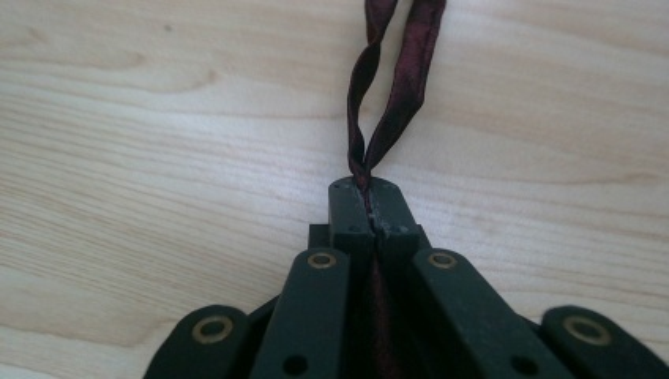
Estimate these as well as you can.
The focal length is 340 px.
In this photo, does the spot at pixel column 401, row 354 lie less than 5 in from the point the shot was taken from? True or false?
True.
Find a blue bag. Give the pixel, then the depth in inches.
Not in this picture.
